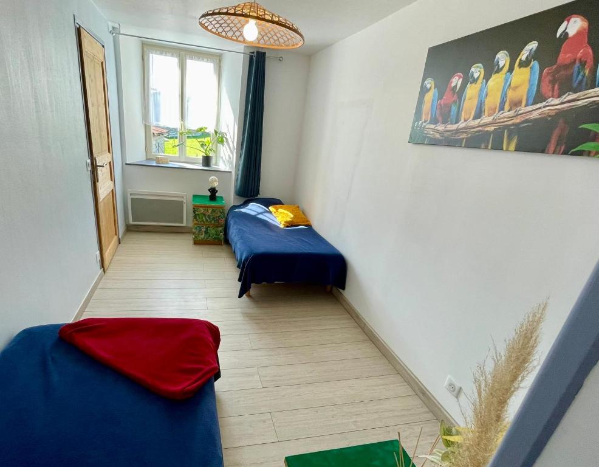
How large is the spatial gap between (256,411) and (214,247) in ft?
8.18

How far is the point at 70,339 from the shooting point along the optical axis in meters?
1.43

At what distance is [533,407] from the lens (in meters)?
0.45

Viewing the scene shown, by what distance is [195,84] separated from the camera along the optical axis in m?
4.37

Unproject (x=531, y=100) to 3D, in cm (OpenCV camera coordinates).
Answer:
(100, -57, 137)

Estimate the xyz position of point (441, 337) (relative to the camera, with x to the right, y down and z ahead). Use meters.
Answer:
(0.81, 0.59, 1.82)

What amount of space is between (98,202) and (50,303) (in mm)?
1206

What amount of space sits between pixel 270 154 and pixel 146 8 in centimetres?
194

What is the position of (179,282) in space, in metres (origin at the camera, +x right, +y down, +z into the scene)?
(-1.14, 0.46, 3.02)

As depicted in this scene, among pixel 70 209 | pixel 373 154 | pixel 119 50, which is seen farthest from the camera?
pixel 119 50

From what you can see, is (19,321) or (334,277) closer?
(19,321)

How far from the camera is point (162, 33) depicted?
11.7 ft

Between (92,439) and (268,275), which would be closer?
(92,439)

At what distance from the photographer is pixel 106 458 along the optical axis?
38.9 inches

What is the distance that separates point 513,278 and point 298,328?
63.5 inches

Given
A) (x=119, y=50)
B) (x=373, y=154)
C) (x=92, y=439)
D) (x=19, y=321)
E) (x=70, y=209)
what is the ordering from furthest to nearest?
(x=119, y=50), (x=373, y=154), (x=70, y=209), (x=19, y=321), (x=92, y=439)

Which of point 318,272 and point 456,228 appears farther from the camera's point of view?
point 318,272

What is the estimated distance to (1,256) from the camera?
4.39 ft

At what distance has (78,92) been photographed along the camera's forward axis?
233 cm

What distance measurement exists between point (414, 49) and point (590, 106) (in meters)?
1.24

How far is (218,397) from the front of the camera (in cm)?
183

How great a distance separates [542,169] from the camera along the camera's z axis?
1333 mm

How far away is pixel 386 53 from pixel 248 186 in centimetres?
225
